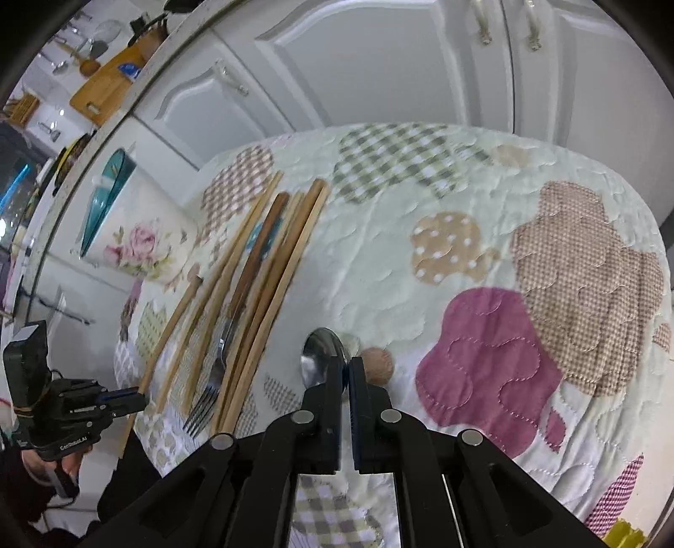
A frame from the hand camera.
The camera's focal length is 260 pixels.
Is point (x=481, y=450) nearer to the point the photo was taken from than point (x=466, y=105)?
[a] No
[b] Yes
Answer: [b]
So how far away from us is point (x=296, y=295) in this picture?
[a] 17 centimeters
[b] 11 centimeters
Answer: [a]
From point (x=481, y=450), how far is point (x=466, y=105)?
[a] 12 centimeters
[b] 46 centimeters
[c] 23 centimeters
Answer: [b]
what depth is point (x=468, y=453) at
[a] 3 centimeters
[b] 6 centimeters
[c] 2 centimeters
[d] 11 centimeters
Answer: [b]
